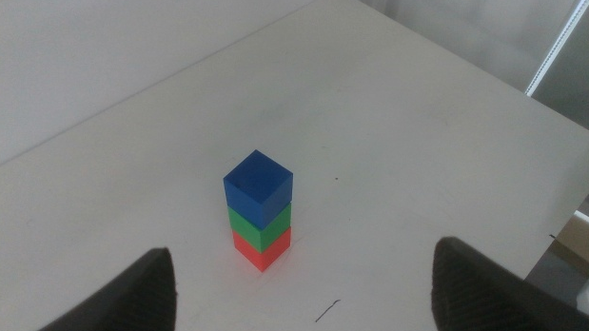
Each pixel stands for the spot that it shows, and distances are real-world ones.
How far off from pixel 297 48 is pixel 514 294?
76.9 centimetres

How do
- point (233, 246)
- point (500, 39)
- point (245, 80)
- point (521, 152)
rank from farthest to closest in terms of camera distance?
point (500, 39) → point (245, 80) → point (521, 152) → point (233, 246)

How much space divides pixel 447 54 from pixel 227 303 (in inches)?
23.08

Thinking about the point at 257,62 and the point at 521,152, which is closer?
the point at 521,152

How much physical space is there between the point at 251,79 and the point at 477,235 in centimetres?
44.6

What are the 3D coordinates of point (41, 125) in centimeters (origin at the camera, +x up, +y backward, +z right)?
(5.8, -62.2, -36.1)

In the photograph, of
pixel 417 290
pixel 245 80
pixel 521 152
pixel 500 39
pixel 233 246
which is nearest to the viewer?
pixel 417 290

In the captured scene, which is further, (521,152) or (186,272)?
(521,152)

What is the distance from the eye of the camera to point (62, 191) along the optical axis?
2.031 feet

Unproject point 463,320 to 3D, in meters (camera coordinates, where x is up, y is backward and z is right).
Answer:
(-0.036, -0.100, 0.039)

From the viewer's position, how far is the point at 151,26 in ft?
2.176

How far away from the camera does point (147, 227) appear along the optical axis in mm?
581

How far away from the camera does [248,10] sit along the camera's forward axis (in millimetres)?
792

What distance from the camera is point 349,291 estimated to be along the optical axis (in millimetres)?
519

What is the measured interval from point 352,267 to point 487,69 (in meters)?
0.606

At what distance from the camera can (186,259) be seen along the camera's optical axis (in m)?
0.550

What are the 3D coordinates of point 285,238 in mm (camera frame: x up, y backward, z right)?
(-89, -523, -10)

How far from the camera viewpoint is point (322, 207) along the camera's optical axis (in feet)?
1.950

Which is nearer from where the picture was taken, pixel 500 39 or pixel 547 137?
pixel 547 137

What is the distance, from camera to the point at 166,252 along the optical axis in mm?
114

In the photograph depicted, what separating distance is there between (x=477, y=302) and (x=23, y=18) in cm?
61.2

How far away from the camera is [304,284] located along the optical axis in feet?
1.724

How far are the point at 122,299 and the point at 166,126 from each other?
0.636 metres
